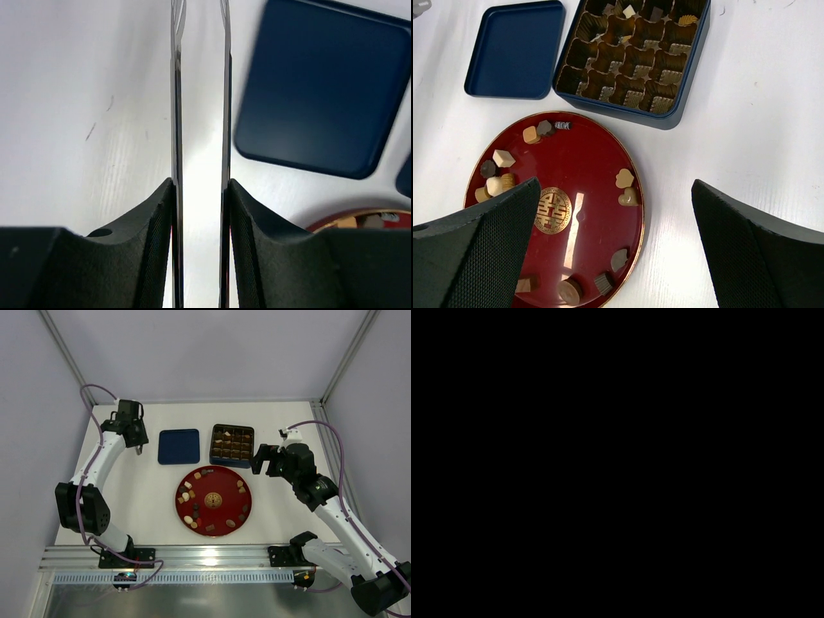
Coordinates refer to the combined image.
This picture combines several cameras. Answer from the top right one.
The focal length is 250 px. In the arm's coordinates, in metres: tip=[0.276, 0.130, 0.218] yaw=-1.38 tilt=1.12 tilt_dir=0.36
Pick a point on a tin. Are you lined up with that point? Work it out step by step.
Tin: at (625, 109)
Spot straight below the gripper: (665, 198)
Gap right in the image ≈ -0.041 m
Gap up in the image ≈ 0.110 m
Image right, in the arm's axes = (cos(yaw), sin(yaw)) = (cos(-1.38), sin(-1.38)) = (0.190, -0.982)
Image up, in the arm's axes = (-sin(yaw), cos(yaw)) = (0.982, 0.190)
Move = gap right × image right + gap up × image up = -0.041 × (0.190, -0.982) + 0.110 × (0.982, 0.190) = (0.100, 0.061) m
Goal = tip + move = (0.276, 0.130) + (0.100, 0.061) = (0.376, 0.191) m
Length of the move = √(0.100² + 0.061²) = 0.117 m
Lined up (within 0.02 m)? 0.117 ≥ 0.02, so no
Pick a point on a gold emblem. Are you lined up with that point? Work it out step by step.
Gold emblem: at (553, 210)
Spot straight below the gripper: (665, 198)
Gap right in the image ≈ -0.171 m
Gap up in the image ≈ -0.020 m
Image right, in the arm's axes = (cos(yaw), sin(yaw)) = (cos(-1.38), sin(-1.38)) = (0.190, -0.982)
Image up, in the arm's axes = (-sin(yaw), cos(yaw)) = (0.982, 0.190)
Move = gap right × image right + gap up × image up = -0.171 × (0.190, -0.982) + (-0.020) × (0.982, 0.190) = (-0.052, 0.164) m
Goal = tip + move = (0.276, 0.130) + (-0.052, 0.164) = (0.224, 0.294) m
Length of the move = √((-0.052)² + 0.164²) = 0.172 m
Lined up (within 0.02 m)? 0.172 ≥ 0.02, so no
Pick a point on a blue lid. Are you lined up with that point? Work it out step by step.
Blue lid: at (516, 48)
Spot straight below the gripper: (665, 198)
Gap right in the image ≈ -0.270 m
Gap up in the image ≈ 0.276 m
Image right, in the arm's axes = (cos(yaw), sin(yaw)) = (cos(-1.38), sin(-1.38)) = (0.190, -0.982)
Image up, in the arm's axes = (-sin(yaw), cos(yaw)) = (0.982, 0.190)
Move = gap right × image right + gap up × image up = -0.270 × (0.190, -0.982) + 0.276 × (0.982, 0.190) = (0.220, 0.318) m
Goal = tip + move = (0.276, 0.130) + (0.220, 0.318) = (0.496, 0.448) m
Length of the move = √(0.220² + 0.318²) = 0.387 m
Lined up (within 0.02 m)? 0.387 ≥ 0.02, so no
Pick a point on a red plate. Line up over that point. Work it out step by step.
Red plate: at (587, 167)
Spot straight below the gripper: (665, 198)
Gap right in the image ≈ -0.115 m
Gap up in the image ≈ 0.046 m
Image right, in the arm's axes = (cos(yaw), sin(yaw)) = (cos(-1.38), sin(-1.38)) = (0.190, -0.982)
Image up, in the arm's axes = (-sin(yaw), cos(yaw)) = (0.982, 0.190)
Move = gap right × image right + gap up × image up = -0.115 × (0.190, -0.982) + 0.046 × (0.982, 0.190) = (0.023, 0.122) m
Goal = tip + move = (0.276, 0.130) + (0.023, 0.122) = (0.299, 0.252) m
Length of the move = √(0.023² + 0.122²) = 0.124 m
Lined up before the move (within 0.02 m)? 0.124 ≥ 0.02, so no
